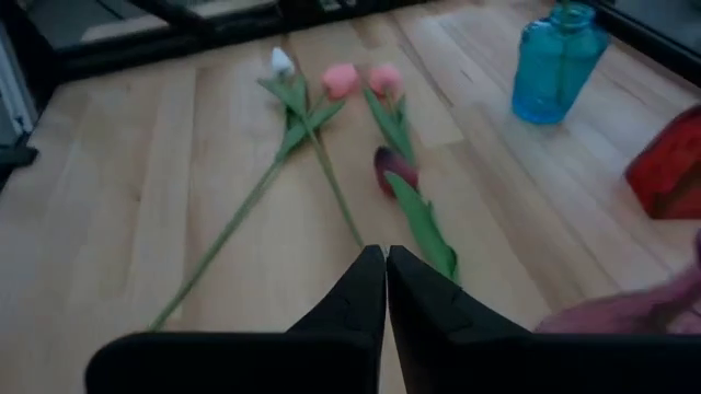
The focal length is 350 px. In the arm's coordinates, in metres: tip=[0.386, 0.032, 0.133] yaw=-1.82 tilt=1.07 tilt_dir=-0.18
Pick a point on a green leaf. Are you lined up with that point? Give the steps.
Green leaf: pixel (439, 253)
Spot straight below the gripper: (401, 377)
Offset right in the picture ≈ 0.035 m
Offset up in the picture ≈ 0.078 m
Picture right, in the arm's axes = (cos(yaw), sin(yaw)) = (cos(-1.82), sin(-1.82)) = (-0.247, -0.969)
Picture up, in the arm's axes = (-sin(yaw), cos(yaw)) = (0.969, -0.247)
Move = offset right × picture right + offset up × picture up = 0.035 × (-0.247, -0.969) + 0.078 × (0.969, -0.247) = (0.067, -0.053) m
Goal = tip + move = (0.386, 0.032) + (0.067, -0.053) = (0.453, -0.021) m
Length of the move = √(0.067² + (-0.053)²) = 0.085 m
Lined up (within 0.02 m)? 0.085 ≥ 0.02, so no
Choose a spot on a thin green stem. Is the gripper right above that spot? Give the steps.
Thin green stem: pixel (254, 196)
Spot straight below the gripper: (401, 377)
Offset right in the picture ≈ -0.119 m
Offset up in the picture ≈ 0.154 m
Picture right, in the arm's axes = (cos(yaw), sin(yaw)) = (cos(-1.82), sin(-1.82)) = (-0.247, -0.969)
Picture up, in the arm's axes = (-sin(yaw), cos(yaw)) = (0.969, -0.247)
Move = offset right × picture right + offset up × picture up = -0.119 × (-0.247, -0.969) + 0.154 × (0.969, -0.247) = (0.179, 0.077) m
Goal = tip + move = (0.386, 0.032) + (0.179, 0.077) = (0.565, 0.109) m
Length of the move = √(0.179² + 0.077²) = 0.195 m
Lined up (within 0.02 m)? 0.195 ≥ 0.02, so no
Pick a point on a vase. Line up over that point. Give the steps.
Vase: pixel (563, 45)
Spot straight below the gripper: (401, 377)
Offset right in the picture ≈ 0.158 m
Offset up in the picture ≈ 0.230 m
Picture right, in the arm's axes = (cos(yaw), sin(yaw)) = (cos(-1.82), sin(-1.82)) = (-0.247, -0.969)
Picture up, in the arm's axes = (-sin(yaw), cos(yaw)) = (0.969, -0.247)
Move = offset right × picture right + offset up × picture up = 0.158 × (-0.247, -0.969) + 0.230 × (0.969, -0.247) = (0.184, -0.210) m
Goal = tip + move = (0.386, 0.032) + (0.184, -0.210) = (0.570, -0.178) m
Length of the move = √(0.184² + (-0.210)²) = 0.279 m
Lined up before moving (within 0.02 m)? 0.279 ≥ 0.02, so no
